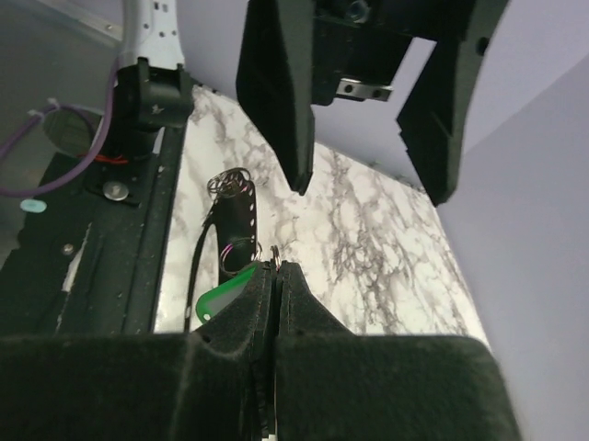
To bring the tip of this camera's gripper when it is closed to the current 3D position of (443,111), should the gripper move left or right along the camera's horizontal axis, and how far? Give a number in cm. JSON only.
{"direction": "right", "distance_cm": 8.1}

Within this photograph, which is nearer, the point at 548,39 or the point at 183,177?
the point at 183,177

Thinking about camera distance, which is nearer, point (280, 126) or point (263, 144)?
point (280, 126)

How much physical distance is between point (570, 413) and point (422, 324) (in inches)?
11.55

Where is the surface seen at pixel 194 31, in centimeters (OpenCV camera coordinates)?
(-19.5, -36.4, 67.9)

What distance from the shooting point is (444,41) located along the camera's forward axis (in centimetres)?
18.5

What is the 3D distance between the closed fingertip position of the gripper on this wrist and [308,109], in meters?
0.070

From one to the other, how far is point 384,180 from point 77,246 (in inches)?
28.09

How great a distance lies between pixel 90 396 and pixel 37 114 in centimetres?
56.1

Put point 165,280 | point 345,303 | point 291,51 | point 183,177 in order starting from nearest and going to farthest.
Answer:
point 291,51, point 165,280, point 183,177, point 345,303

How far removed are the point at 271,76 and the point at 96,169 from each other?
38.4 cm

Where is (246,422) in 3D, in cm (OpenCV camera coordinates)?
(-0.9, 3.4, 6.1)

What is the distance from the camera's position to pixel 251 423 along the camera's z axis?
0.065 m

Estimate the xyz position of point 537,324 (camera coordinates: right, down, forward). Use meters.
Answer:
(0.488, 0.207, 0.725)

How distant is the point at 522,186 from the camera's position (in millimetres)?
829

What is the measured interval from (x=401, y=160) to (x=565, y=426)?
0.671 m

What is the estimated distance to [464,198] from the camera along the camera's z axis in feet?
3.135

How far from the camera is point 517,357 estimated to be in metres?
0.738

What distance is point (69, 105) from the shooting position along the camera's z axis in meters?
0.504

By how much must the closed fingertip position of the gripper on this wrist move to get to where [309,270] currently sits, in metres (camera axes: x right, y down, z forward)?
(0.026, 0.059, 0.448)

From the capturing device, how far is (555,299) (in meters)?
0.709

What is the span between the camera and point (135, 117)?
421 mm

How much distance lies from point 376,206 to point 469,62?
0.663m

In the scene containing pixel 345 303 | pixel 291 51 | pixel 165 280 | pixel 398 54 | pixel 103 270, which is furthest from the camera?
pixel 345 303

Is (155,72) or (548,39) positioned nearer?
(155,72)

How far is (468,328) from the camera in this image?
2.544ft

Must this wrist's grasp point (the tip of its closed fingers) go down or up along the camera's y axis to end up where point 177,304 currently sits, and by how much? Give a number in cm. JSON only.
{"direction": "down", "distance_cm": 8.0}
